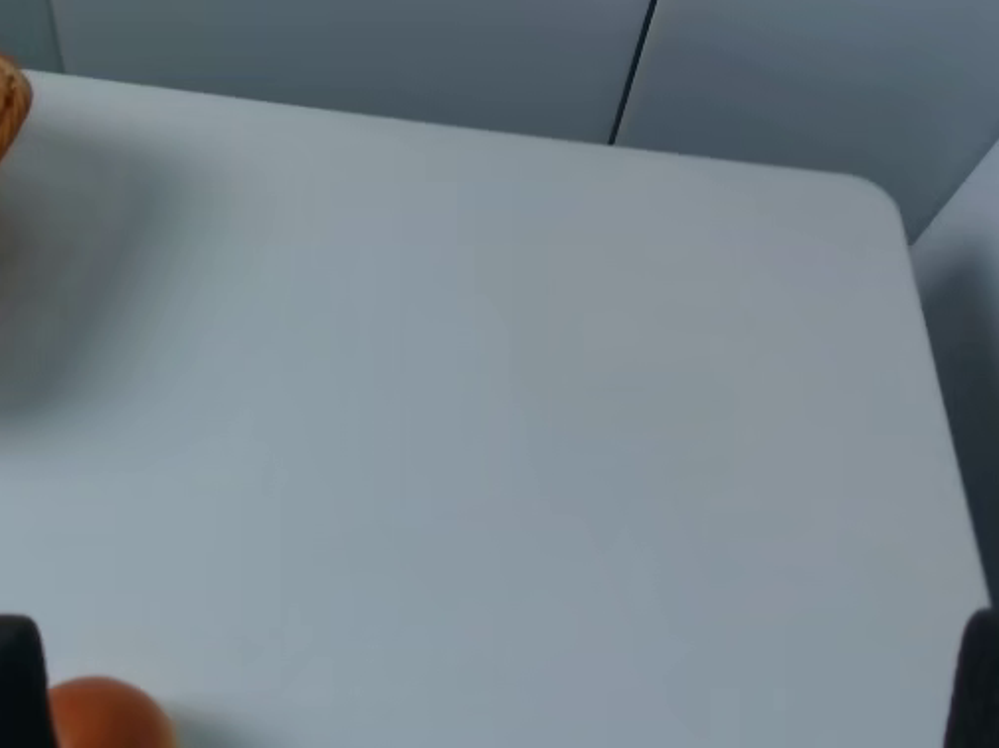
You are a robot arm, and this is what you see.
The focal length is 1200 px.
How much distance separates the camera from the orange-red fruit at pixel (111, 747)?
42.5 centimetres

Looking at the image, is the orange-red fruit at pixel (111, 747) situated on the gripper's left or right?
left

